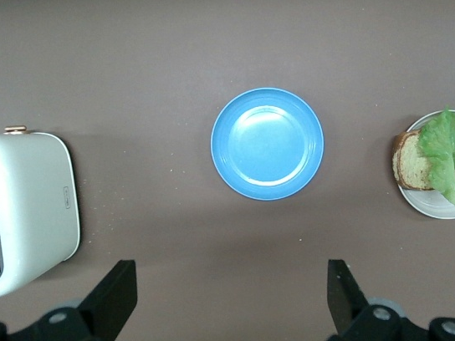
- Would the blue plate near (266,145) be close enough for the gripper fingertips to reach if they can move at most 8 inches in a straight line? Return a boolean.
- False
- Compared to the blue plate near (266,145), is the toaster more to the left or to the right in this photo?
- Left
- Considering only the image's vertical axis, to reach the toaster, which way does the blue plate near (266,145) need to move?
- Down
- In the direction the gripper is pointing, would moving 20 inches take the fingertips beyond the toaster? Return a boolean.
- True
